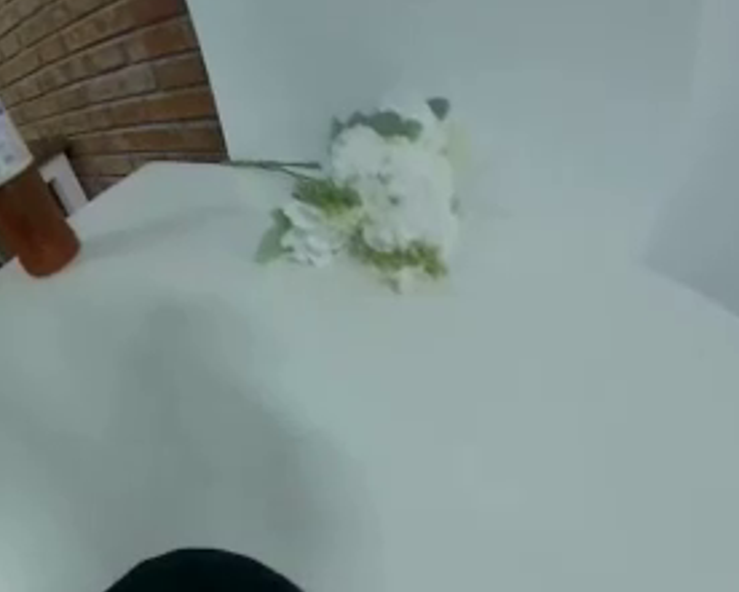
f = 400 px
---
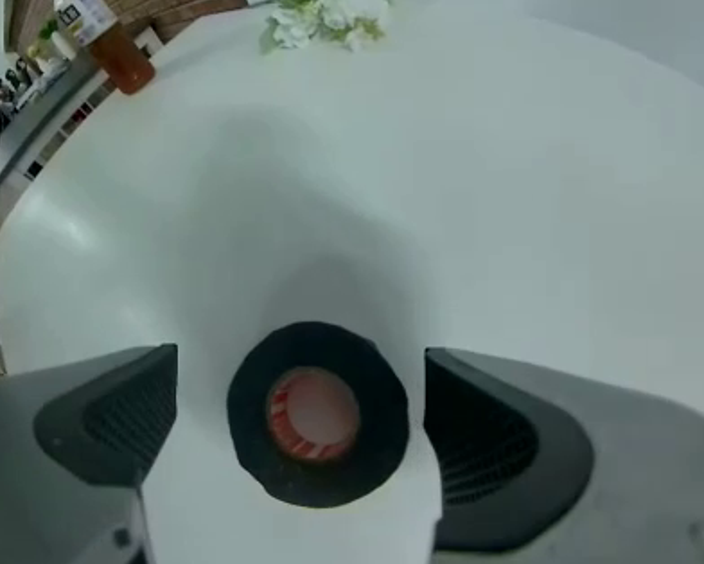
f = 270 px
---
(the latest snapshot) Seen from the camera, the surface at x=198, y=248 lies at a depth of 6.4 inches.
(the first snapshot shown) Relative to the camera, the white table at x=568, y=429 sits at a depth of 8.0 inches.
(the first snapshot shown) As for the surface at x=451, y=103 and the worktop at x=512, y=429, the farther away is the surface at x=451, y=103.
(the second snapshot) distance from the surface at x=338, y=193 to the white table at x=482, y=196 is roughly 3.3 inches
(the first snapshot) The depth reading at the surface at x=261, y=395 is 8.5 inches.
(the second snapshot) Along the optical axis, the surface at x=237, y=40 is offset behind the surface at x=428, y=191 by 4.0 inches.
